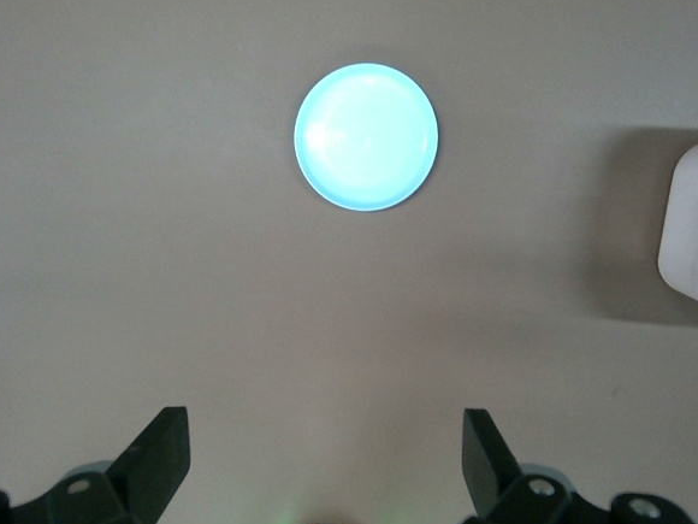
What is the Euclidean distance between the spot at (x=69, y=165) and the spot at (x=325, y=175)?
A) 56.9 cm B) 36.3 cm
B) 36.3 cm
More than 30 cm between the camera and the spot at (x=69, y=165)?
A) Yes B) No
A) Yes
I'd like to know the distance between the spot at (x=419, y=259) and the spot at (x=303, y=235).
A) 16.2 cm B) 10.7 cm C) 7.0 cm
A) 16.2 cm
